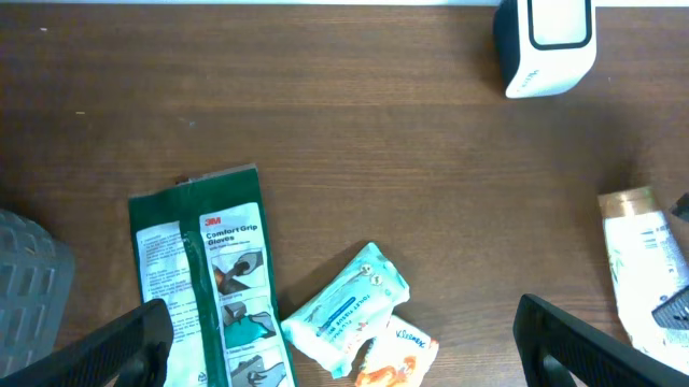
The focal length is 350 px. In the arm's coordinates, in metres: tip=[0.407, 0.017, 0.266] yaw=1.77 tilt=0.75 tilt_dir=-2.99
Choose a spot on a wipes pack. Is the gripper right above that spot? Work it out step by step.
Wipes pack: at (342, 317)
Spot straight below the gripper: (332, 303)
Gap right in the picture: about 0.010 m
Gap up in the picture: about -0.012 m
Picture right, in the arm's axes = (cos(yaw), sin(yaw)) = (cos(1.77), sin(1.77)) = (-0.198, 0.980)
Picture up, in the arm's axes = (-sin(yaw), cos(yaw)) = (-0.980, -0.198)
Move = gap right * picture right + gap up * picture up = 0.010 * (-0.198, 0.980) + (-0.012) * (-0.980, -0.198) = (0.010, 0.012) m
Target = tip + move = (0.407, 0.017) + (0.010, 0.012) = (0.417, 0.029) m
Length of the move = sqrt(0.010^2 + 0.012^2) = 0.016 m
Lined up (within 0.02 m)? 0.016 < 0.02, so yes
